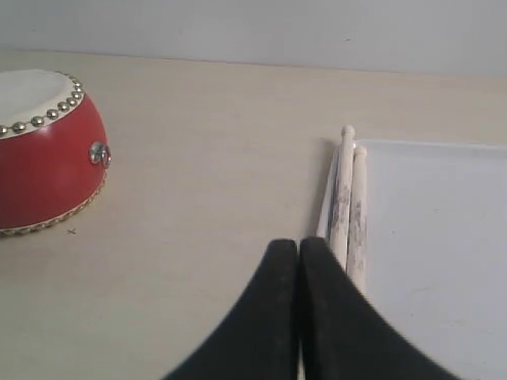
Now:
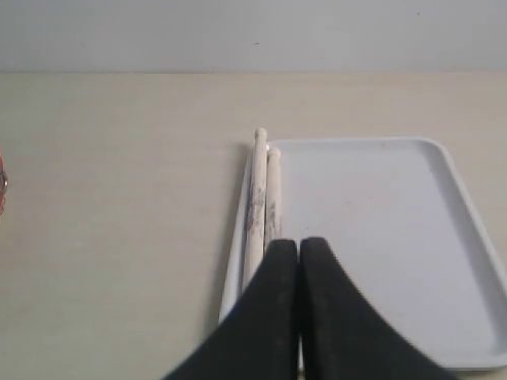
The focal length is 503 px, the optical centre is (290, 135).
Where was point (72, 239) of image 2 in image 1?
[164, 217]
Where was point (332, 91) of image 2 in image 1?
[423, 94]
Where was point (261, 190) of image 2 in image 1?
[347, 187]
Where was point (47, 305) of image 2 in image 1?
[140, 277]
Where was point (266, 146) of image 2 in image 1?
[353, 144]
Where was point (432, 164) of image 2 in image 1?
out of view
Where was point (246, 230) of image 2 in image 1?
[330, 227]
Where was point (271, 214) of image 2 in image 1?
[357, 213]
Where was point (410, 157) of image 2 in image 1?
[506, 168]
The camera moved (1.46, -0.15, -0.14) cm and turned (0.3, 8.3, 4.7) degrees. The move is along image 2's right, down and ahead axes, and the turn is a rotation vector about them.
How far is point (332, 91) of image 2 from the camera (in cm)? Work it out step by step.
In image 1: (423, 94)
Lens distortion: small
With the camera's turn undone = (423, 94) rotated by (-0.3, -8.3, -4.7) degrees = (344, 90)
Parallax in x = 344 - 332 = 12 px
Pixels from centre = 344 - 290 = 54 px
Depth = (focal length * move right - pixels from centre * move ahead) / parallax = (503 * 1.46 - 54 * (-0.14)) / 12 = (734.38 - (-7.56)) / 12 = 741.94 / 12 = 61.8 cm
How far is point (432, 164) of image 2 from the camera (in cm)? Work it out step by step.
In image 1: out of view, so can't triangulate
Depth by eye: about 48.0 cm
